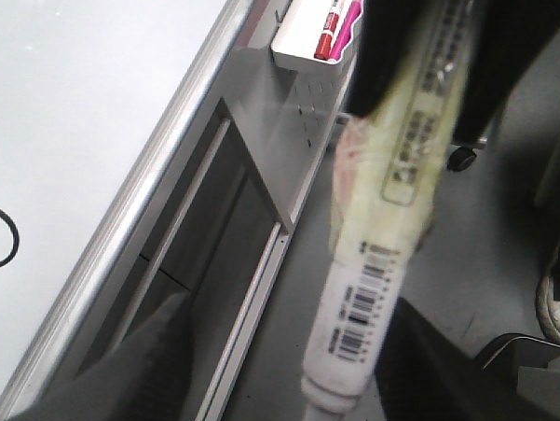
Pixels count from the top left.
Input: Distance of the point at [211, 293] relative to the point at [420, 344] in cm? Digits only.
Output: 106.6
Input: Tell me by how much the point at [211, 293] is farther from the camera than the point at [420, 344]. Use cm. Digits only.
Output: 103.4
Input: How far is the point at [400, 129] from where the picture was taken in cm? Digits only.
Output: 8.2
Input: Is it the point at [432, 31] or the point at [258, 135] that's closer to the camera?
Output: point at [432, 31]
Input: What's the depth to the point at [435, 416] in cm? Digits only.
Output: 7.9
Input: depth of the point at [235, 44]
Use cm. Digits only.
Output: 36.5
